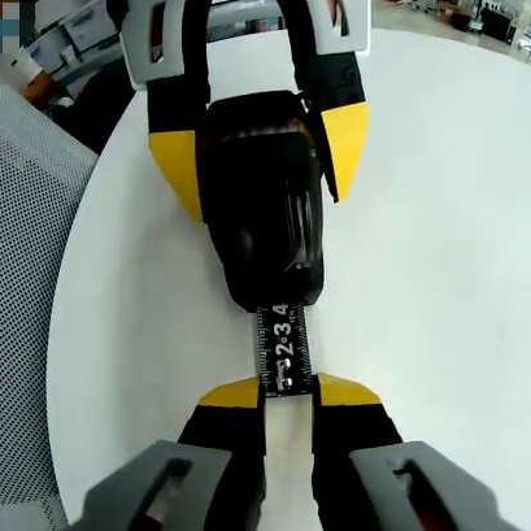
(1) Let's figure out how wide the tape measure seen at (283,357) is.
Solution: 2.2 cm.
